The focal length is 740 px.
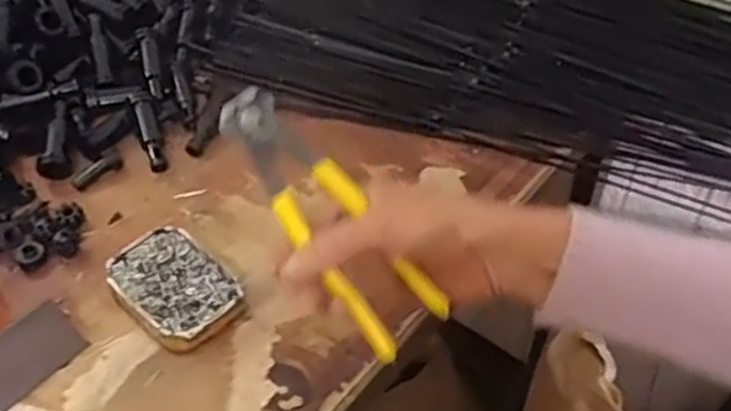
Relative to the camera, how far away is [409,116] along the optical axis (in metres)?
0.599

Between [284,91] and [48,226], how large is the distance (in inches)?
8.41

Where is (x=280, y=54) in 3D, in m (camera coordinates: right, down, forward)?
(-0.073, -0.130, 0.644)

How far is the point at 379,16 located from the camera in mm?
649

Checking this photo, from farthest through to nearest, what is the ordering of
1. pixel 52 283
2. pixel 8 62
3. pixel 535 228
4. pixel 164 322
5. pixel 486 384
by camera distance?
pixel 486 384 → pixel 8 62 → pixel 52 283 → pixel 164 322 → pixel 535 228

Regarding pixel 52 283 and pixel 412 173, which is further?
pixel 412 173

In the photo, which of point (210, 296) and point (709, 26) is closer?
point (210, 296)

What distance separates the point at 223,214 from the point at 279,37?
18.8cm

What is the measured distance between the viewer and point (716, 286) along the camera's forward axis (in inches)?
14.70

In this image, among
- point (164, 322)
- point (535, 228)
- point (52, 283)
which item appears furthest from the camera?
point (52, 283)

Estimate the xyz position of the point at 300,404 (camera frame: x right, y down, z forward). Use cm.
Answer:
(-3.9, 11.8, 44.3)

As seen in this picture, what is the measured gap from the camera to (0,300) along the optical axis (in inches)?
19.60

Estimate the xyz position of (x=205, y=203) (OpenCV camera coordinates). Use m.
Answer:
(-0.118, -0.002, 0.554)

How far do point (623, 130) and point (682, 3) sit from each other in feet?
0.416

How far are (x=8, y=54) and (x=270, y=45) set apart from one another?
0.204m

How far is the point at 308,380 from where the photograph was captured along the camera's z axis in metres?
0.452

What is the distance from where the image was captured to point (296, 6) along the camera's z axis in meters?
0.663

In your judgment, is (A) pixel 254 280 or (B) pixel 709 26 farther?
(B) pixel 709 26

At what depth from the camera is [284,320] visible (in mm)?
481

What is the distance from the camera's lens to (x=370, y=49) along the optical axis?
2.077ft

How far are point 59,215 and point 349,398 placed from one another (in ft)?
0.809

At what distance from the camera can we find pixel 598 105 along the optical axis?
0.593 metres

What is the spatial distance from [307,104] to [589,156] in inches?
9.21
